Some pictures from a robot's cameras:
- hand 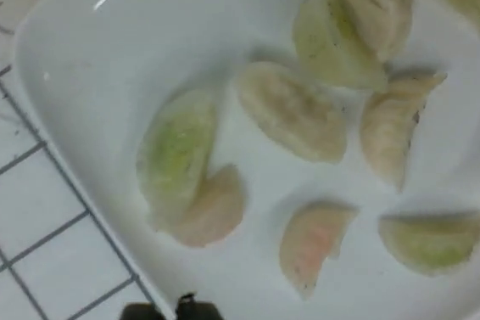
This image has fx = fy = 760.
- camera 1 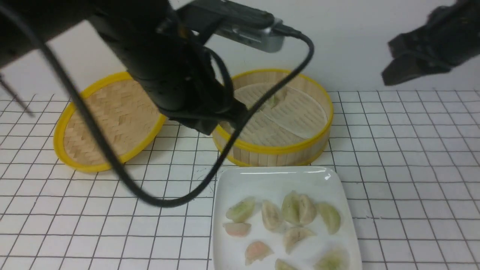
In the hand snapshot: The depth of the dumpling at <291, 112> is 13.6 inches.
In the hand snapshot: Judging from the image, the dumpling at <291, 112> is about 2.3 inches long.
